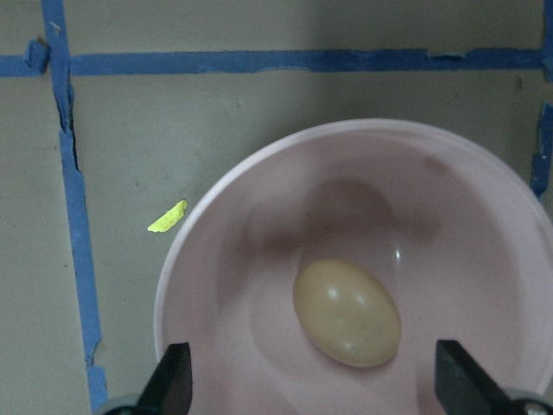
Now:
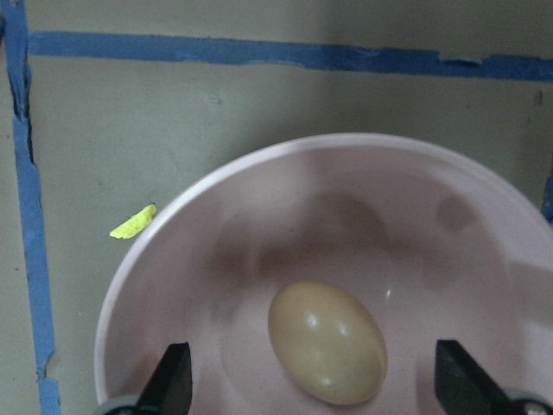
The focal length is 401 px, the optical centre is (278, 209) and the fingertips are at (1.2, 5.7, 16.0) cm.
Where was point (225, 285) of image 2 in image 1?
[254, 268]
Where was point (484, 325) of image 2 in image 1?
[485, 286]
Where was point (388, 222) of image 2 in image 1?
[393, 201]
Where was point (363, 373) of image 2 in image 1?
[380, 336]
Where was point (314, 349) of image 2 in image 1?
[335, 318]
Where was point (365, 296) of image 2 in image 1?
[377, 269]
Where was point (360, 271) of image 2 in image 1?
[371, 248]
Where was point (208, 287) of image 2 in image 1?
[239, 271]
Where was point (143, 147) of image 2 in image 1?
[173, 150]
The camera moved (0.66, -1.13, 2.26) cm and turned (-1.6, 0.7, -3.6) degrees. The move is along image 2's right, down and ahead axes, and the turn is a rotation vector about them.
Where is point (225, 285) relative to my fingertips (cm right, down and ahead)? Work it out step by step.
In image 1: (254, 268)
Lens distortion: small
Without the rotation = (254, 268) rotated by (1.6, -0.7, 3.6) degrees = (246, 255)
Disparity in y = 255 - 285 = -30 px
Pixels from centre = 255 - 209 = 46 px
Depth = (focal length * move down - pixels from centre * move ahead) / disparity = (401 * (-1.13) - 46 * 2.26) / (-30) = (-453.13 - 103.96) / (-30) = -557.09 / (-30) = 18.6 cm
Right of the camera = (x - centre x) * depth / focal length = (225 - 278) * 18.6 / 401 = -2.5 cm
Down from the camera = (y - centre y) * depth / focal length = (285 - 209) * 18.6 / 401 = 3.5 cm
Offset = (right, down, depth) - fingertips = (-2.5, 3.5, 18.6) - (1.2, 5.7, 16.0) = (-3.7, -2.2, 2.6) cm
Between the fingers? no
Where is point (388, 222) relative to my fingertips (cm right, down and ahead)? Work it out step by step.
In image 1: (393, 201)
Lens distortion: small
Without the rotation = (393, 201) rotated by (1.6, -0.7, 3.6) degrees = (388, 197)
Disparity in y = 197 - 222 = -25 px
Pixels from centre = 197 - 209 = -12 px
Depth = (focal length * move down - pixels from centre * move ahead) / disparity = (401 * (-1.13) - (-12) * 2.26) / (-25) = (-453.13 - (-27.12)) / (-25) = -426.01 / (-25) = 17.0 cm
Right of the camera = (x - centre x) * depth / focal length = (388 - 278) * 17.0 / 401 = 4.7 cm
Down from the camera = (y - centre y) * depth / focal length = (222 - 209) * 17.0 / 401 = 0.6 cm
Offset = (right, down, depth) - fingertips = (4.7, 0.6, 17.0) - (1.2, 5.7, 16.0) = (3.5, -5.1, 1.0) cm
Between the fingers? no
